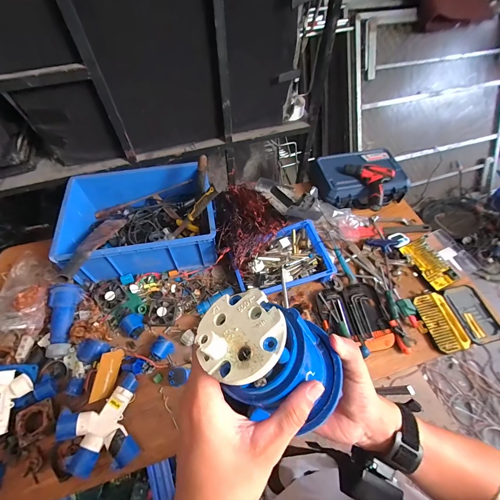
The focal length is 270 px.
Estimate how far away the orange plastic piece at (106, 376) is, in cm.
72.3
